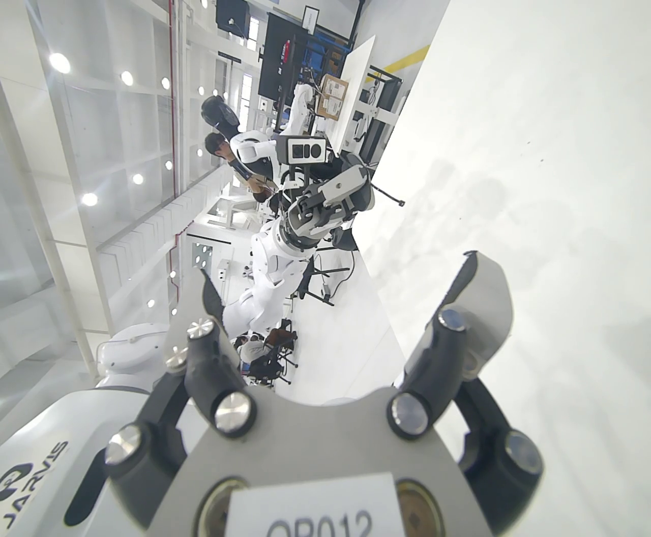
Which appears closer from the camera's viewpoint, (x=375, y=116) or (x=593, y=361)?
(x=593, y=361)

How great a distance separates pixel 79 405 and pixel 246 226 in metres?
5.522

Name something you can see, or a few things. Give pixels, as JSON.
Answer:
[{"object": "tie", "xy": [388, 196]}]

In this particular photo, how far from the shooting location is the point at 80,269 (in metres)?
3.486

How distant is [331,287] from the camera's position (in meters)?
2.967

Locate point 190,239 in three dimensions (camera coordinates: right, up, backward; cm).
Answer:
(-336.7, 42.6, -545.5)

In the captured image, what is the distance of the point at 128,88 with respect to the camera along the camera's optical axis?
12.143ft

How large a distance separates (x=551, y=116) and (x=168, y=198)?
6.380 metres

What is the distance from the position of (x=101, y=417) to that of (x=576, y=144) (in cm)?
64.7

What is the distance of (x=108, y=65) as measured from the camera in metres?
3.350

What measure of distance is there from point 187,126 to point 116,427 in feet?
20.072

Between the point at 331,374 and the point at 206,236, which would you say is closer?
the point at 331,374

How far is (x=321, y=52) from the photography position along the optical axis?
3959 millimetres

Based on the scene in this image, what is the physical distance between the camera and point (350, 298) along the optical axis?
236.9 cm

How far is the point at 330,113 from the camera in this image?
1616 millimetres

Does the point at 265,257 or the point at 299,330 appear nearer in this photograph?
the point at 265,257

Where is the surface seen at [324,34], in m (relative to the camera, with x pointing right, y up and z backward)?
(-0.105, 4.057, -4.141)

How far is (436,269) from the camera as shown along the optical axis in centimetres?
30.5
